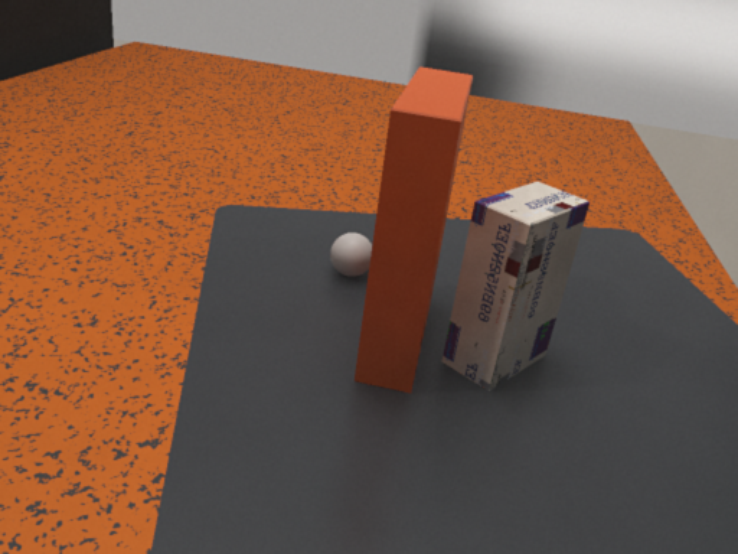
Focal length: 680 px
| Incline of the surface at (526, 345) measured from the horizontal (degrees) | 90 degrees |
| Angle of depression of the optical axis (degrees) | 28 degrees |
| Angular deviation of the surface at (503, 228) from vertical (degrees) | 0 degrees |
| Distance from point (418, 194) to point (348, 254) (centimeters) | 13 centimetres |
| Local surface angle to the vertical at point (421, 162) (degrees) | 0 degrees |
